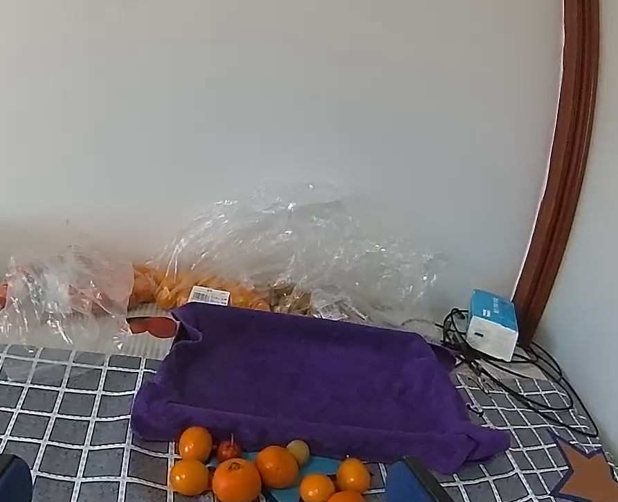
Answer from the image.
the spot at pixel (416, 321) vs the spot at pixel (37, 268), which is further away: spot at pixel (416, 321)
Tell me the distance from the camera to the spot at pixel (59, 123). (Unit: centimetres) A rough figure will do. 56
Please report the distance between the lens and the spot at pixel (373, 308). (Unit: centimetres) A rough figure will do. 66
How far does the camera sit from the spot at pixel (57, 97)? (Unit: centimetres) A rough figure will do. 54
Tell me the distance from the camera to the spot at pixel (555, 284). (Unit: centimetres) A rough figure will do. 77
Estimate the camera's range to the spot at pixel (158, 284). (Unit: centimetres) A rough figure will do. 60
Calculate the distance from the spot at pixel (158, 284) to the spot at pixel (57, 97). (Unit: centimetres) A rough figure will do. 34
